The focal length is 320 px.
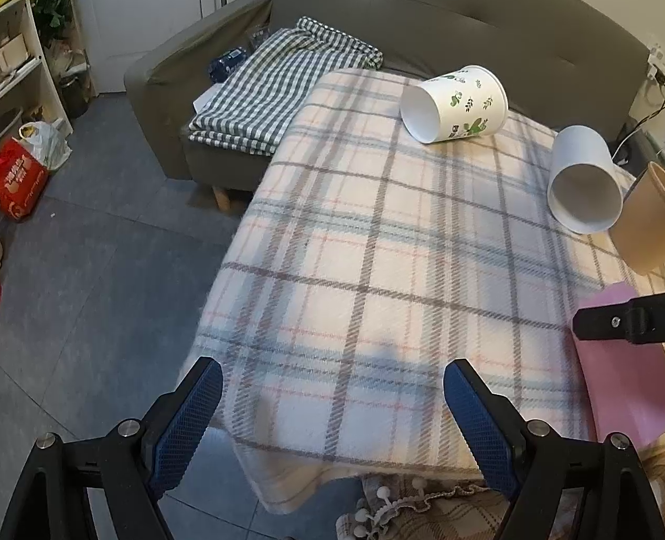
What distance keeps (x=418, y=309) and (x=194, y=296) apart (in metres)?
0.66

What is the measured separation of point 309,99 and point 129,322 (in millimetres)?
671

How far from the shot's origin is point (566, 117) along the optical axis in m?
0.71

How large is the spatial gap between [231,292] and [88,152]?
1.36 meters

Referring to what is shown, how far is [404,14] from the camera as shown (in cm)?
65.7

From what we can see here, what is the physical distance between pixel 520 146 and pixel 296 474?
0.36 meters

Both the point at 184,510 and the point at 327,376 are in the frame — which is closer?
the point at 327,376

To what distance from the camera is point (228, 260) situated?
18.0 cm

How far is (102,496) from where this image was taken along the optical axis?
18.24 inches

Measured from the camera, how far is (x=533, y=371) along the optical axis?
159mm

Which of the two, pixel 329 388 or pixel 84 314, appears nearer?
pixel 329 388

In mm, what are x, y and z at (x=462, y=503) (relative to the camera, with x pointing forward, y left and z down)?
(161, -87, 155)

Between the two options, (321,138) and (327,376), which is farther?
(321,138)

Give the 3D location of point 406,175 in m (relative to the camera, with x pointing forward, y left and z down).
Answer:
(0.232, -0.056, -0.071)

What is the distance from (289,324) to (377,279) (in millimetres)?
56

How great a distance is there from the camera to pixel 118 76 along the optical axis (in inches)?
44.97

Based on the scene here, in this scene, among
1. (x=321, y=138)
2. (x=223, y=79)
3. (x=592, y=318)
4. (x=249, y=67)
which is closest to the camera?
(x=592, y=318)

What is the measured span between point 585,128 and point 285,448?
36.3 centimetres

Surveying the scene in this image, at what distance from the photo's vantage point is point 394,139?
0.26 meters

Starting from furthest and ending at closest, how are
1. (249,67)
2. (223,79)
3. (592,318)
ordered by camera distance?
(223,79)
(249,67)
(592,318)

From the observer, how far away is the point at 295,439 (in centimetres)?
13.3

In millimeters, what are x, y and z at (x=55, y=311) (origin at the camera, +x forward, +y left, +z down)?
(647, 770, 111)

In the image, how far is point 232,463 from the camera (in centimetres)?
53.9
